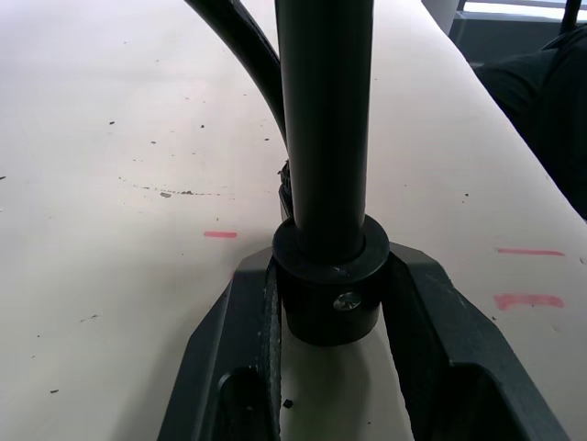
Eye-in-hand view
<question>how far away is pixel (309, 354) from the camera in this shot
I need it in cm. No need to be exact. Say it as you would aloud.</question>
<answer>Ten centimetres</answer>
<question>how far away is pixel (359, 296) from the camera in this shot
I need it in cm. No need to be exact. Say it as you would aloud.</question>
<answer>Eight centimetres</answer>
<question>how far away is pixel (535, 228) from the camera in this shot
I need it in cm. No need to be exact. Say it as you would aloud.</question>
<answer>Fourteen centimetres</answer>
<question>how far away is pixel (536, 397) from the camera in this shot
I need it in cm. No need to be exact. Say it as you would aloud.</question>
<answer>Six centimetres</answer>
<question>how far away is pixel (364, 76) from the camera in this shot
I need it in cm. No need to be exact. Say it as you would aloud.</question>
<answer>Six centimetres</answer>
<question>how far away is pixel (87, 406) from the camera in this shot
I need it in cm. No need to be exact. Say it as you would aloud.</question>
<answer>Nine centimetres</answer>
